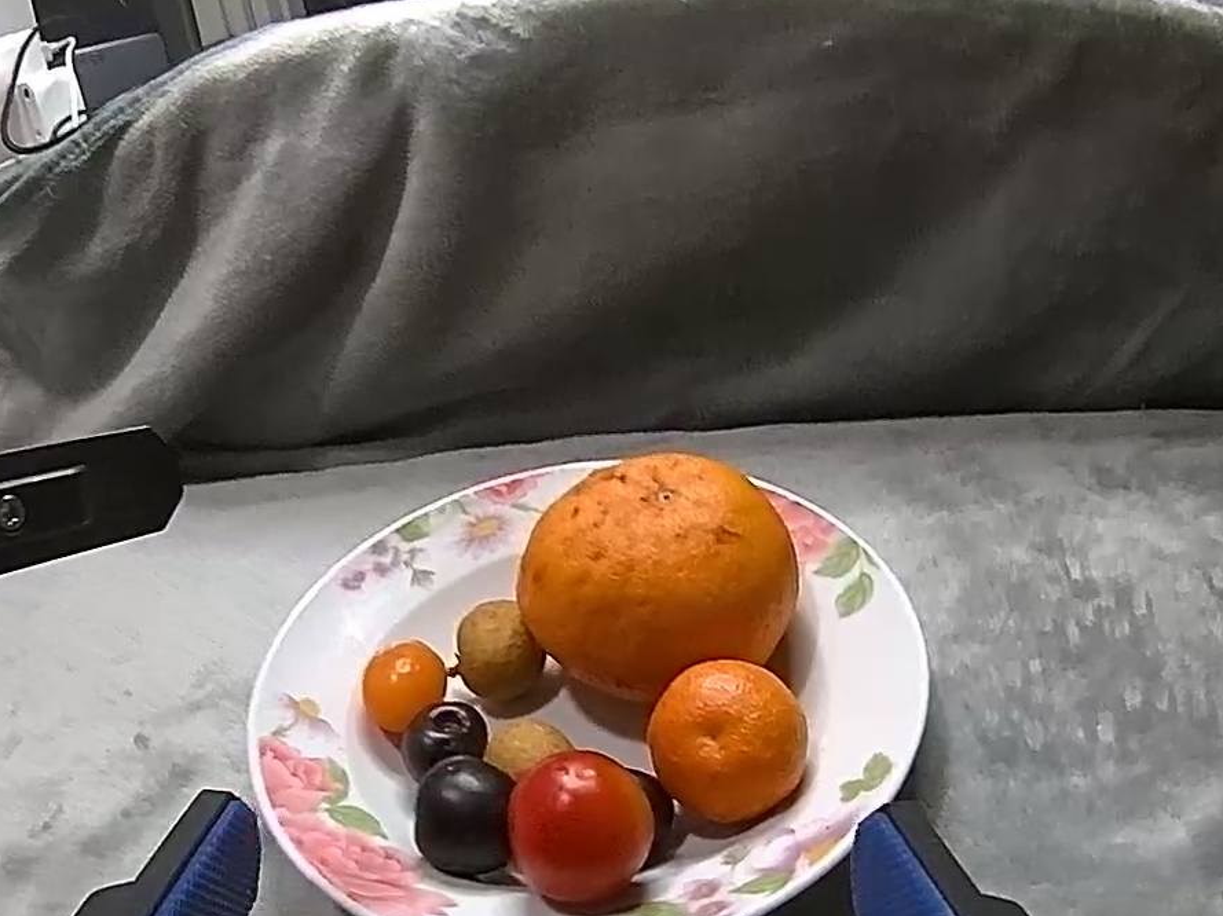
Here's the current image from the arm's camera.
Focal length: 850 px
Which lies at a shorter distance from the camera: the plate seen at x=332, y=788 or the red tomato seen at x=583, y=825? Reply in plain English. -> In the depth comparison of the plate seen at x=332, y=788 and the red tomato seen at x=583, y=825, the closer one is the red tomato.
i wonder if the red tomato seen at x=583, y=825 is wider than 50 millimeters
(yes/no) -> no
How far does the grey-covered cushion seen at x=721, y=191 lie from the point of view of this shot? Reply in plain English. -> Along the camera's viewing axis, the grey-covered cushion seen at x=721, y=191 is 292 millimeters out.
